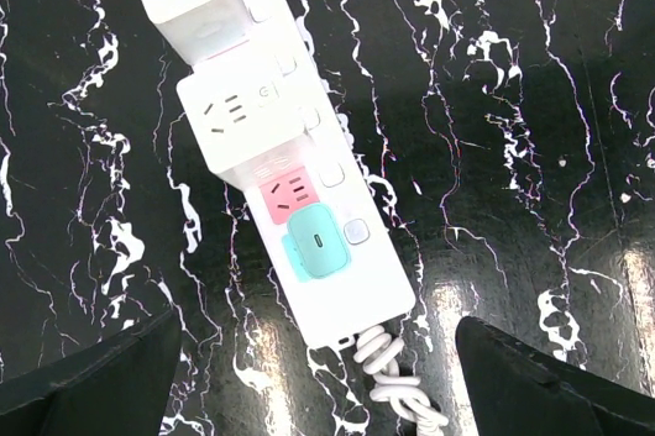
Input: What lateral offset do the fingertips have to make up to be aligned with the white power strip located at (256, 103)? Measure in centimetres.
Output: Left by 3.7 cm
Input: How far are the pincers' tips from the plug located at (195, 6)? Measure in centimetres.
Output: About 22.4 cm
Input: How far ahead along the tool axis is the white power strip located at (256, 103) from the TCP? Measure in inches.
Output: About 6.2 in
